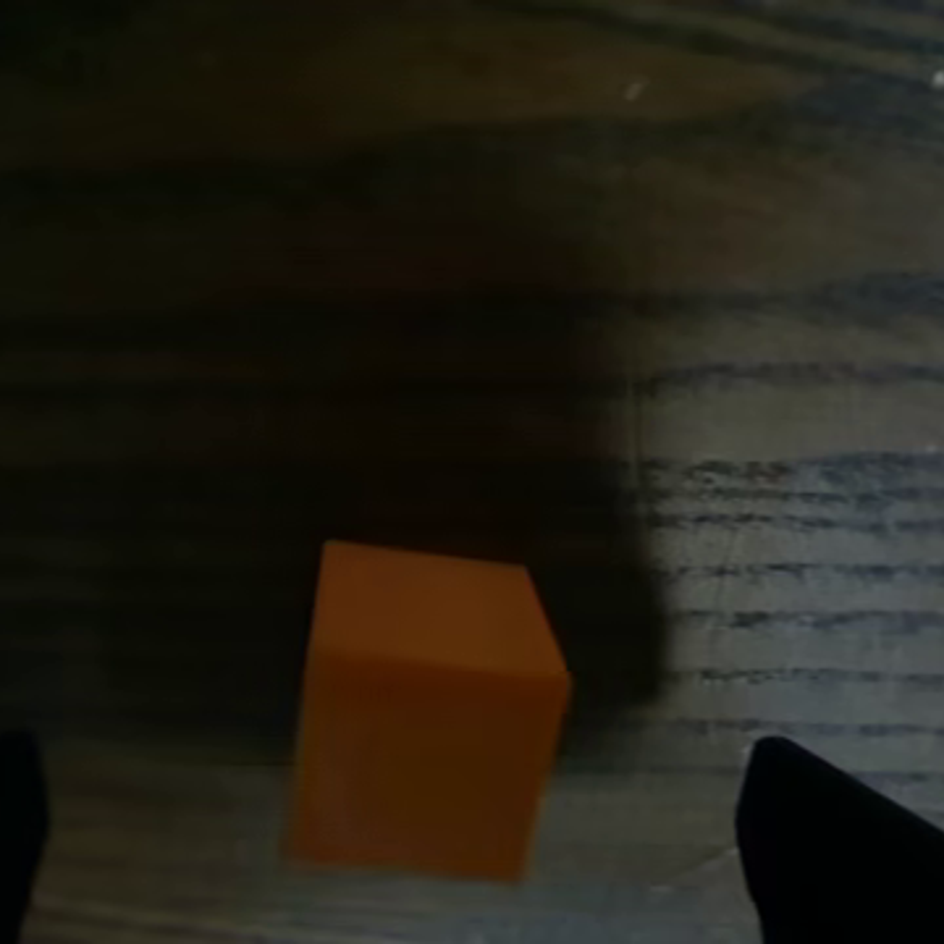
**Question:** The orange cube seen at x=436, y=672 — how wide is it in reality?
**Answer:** 2.5 centimetres

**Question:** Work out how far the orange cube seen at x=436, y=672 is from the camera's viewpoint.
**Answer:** 8.2 centimetres

